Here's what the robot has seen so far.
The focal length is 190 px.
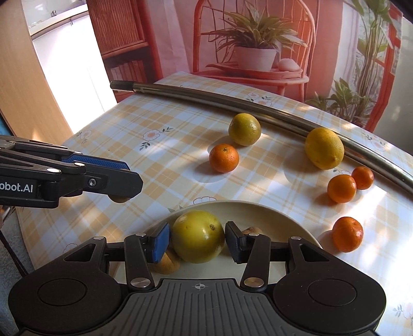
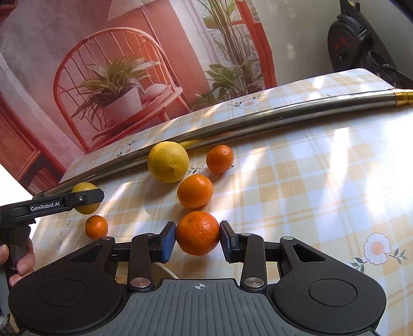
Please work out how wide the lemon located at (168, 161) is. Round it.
About 0.05 m
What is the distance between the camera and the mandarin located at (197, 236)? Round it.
About 0.13 m
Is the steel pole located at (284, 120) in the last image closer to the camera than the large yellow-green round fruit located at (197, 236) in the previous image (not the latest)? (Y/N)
N
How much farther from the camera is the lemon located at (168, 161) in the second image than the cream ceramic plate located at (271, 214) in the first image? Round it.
0.06 m
